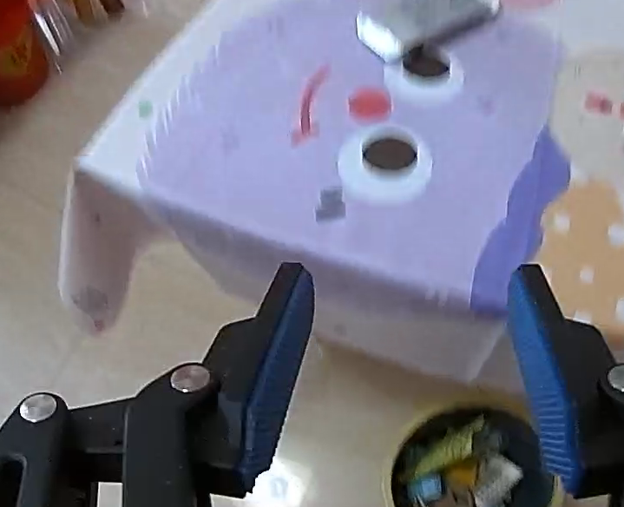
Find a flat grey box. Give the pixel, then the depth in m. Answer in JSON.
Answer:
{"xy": [428, 15], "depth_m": 0.426}

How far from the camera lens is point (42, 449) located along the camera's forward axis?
0.233ft

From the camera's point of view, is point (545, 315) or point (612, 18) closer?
point (545, 315)

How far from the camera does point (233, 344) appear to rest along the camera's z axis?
96 mm

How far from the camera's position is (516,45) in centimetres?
41.9

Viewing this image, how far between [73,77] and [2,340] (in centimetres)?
79.5

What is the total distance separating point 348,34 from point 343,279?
0.225 metres

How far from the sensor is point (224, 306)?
1.050 metres

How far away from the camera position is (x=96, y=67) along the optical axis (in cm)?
143.0

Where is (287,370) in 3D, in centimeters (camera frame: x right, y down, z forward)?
(-0.5, 2.2, 10.0)

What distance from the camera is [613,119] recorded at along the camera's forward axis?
37.0 cm

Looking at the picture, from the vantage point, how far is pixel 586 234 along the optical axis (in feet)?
1.063

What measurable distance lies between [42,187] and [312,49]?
41.59 inches

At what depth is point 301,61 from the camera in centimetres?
42.8

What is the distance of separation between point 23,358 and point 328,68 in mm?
971

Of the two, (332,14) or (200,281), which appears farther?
(200,281)

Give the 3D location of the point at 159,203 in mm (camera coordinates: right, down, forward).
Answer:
(-113, -33, 385)

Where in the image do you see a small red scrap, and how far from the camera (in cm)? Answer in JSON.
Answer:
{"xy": [369, 103], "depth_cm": 39.8}

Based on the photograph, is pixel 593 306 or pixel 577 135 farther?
pixel 577 135

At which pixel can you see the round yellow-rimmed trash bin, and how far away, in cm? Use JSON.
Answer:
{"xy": [473, 486], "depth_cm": 73.8}
